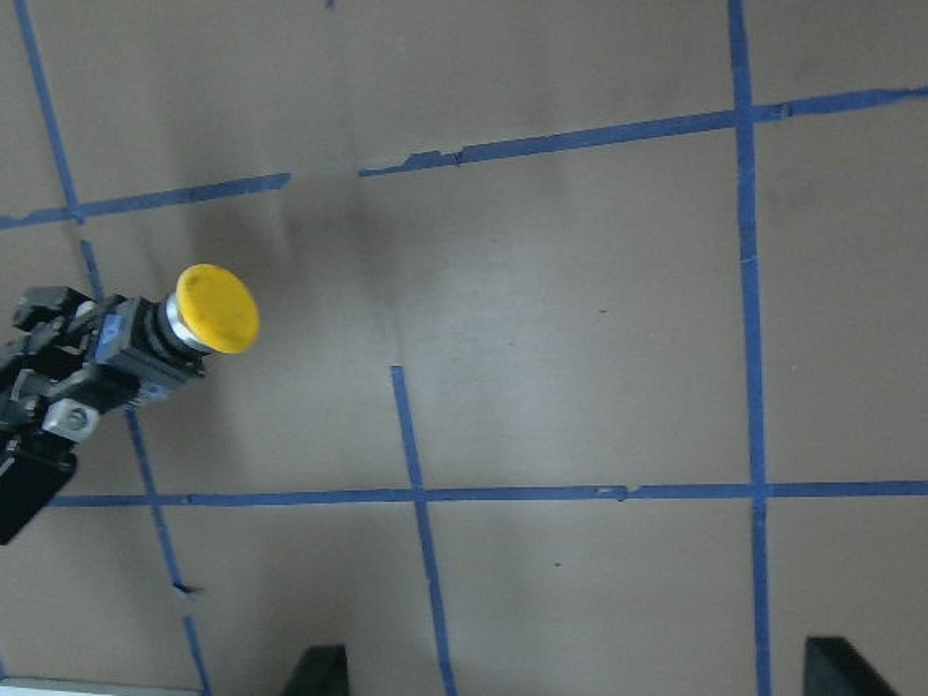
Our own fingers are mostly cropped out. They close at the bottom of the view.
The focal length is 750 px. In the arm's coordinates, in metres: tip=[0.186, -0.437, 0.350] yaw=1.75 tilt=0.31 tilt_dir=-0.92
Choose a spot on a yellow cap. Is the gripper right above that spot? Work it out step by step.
Yellow cap: at (215, 303)
Going straight down, the gripper lands at: (681, 356)
Error right in the image: about -0.208 m
Error up in the image: about 0.054 m
Image right, in the arm's axes = (cos(yaw), sin(yaw)) = (cos(1.75), sin(1.75)) = (-0.178, 0.984)
Image up, in the arm's axes = (-sin(yaw), cos(yaw)) = (-0.984, -0.178)
Move = error right * image right + error up * image up = -0.208 * (-0.178, 0.984) + 0.054 * (-0.984, -0.178) = (-0.016, -0.214) m
Goal = tip + move = (0.186, -0.437) + (-0.016, -0.214) = (0.170, -0.651) m
Length of the move = sqrt((-0.016)^2 + (-0.214)^2) = 0.215 m
Lined up (within 0.02 m)? 0.215 >= 0.02, so no
